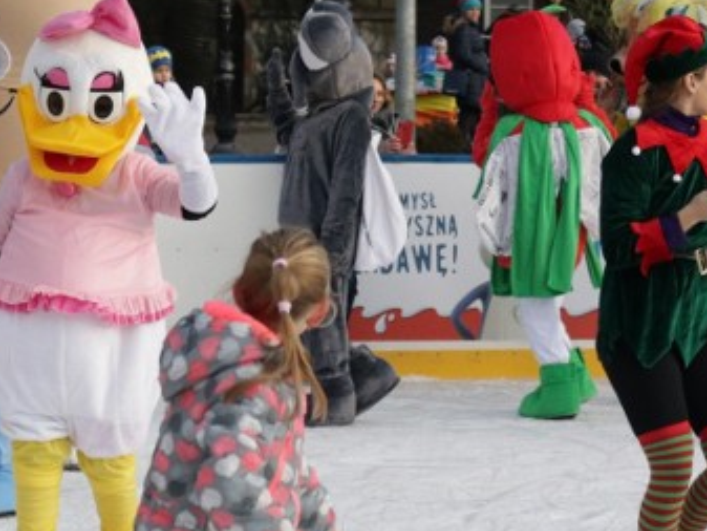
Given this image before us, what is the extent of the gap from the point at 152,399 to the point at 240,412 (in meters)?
2.90

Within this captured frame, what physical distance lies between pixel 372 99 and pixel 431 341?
208cm

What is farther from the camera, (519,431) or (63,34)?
(519,431)

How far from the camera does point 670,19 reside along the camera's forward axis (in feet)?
23.5

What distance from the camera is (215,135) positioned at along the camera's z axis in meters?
26.8

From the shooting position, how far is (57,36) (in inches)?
291

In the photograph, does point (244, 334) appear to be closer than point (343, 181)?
Yes

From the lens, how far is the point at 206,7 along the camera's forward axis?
29.1 meters

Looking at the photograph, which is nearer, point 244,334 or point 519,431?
point 244,334

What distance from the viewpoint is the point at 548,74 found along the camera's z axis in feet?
37.6

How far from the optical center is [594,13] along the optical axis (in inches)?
953

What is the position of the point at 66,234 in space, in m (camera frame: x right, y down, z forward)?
(-0.79, -0.09, 7.52)

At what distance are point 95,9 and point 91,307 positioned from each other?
2.66 ft

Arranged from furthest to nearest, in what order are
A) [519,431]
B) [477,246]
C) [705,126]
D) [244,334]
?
[477,246] > [519,431] > [705,126] > [244,334]

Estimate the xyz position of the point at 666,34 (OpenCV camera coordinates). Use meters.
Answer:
(0.81, -0.60, 7.09)

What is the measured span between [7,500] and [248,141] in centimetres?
2053

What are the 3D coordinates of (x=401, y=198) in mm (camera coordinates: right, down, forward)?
(233, -324, 13177)

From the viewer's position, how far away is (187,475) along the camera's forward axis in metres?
4.85

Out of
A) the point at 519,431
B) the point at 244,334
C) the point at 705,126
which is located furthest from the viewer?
the point at 519,431

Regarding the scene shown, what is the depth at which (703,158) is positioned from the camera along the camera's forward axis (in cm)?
703

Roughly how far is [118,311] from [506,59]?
4412mm

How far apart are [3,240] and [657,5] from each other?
15.4 ft

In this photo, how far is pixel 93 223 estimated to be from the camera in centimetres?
755
